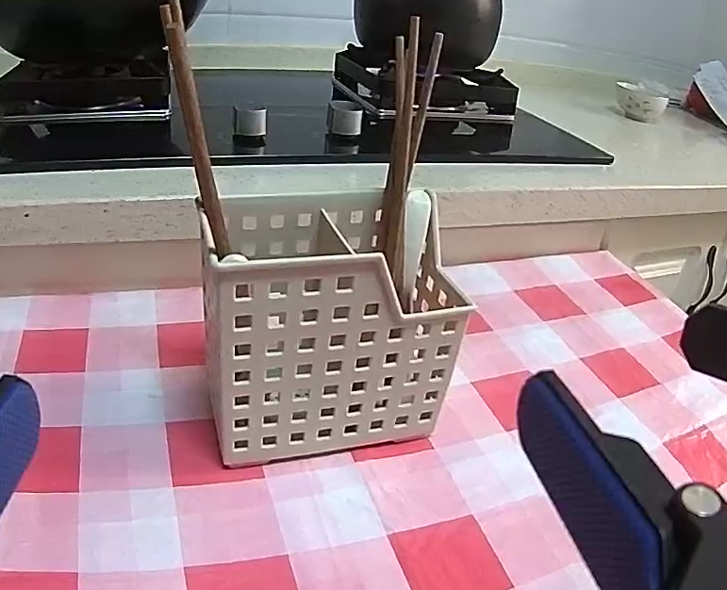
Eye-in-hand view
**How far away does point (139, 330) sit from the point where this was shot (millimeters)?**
446 millimeters.

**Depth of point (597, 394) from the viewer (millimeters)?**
442 millimeters.

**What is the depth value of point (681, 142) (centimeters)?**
87 centimeters.

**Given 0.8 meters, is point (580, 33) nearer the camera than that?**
No.

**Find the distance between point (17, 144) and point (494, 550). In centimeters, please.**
55 centimeters.

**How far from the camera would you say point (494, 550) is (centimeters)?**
31 centimeters.

